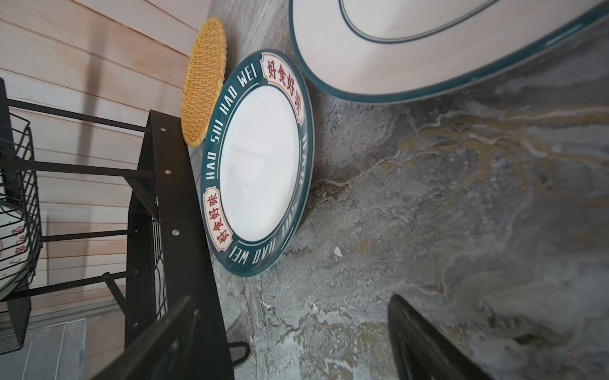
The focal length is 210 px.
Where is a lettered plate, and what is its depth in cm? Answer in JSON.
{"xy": [260, 165], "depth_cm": 22.4}
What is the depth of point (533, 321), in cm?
8.0
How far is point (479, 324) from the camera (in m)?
0.09
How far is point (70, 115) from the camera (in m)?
0.28
